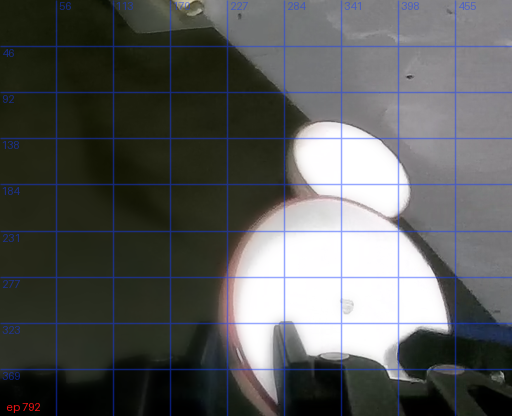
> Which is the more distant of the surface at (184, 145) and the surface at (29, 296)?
The surface at (184, 145).
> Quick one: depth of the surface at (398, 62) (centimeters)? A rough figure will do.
That's 34cm.
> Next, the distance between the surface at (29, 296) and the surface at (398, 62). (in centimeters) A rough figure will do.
Straight line: 28cm.
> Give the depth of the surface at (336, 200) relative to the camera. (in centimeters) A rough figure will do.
The depth is 20cm.
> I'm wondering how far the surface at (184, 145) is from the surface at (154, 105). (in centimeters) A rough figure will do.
Roughly 4cm in a straight line.
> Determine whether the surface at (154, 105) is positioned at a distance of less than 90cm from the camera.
Yes.
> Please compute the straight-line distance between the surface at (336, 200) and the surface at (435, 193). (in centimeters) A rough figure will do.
19cm
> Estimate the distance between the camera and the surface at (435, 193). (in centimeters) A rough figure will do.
The depth is 36cm.
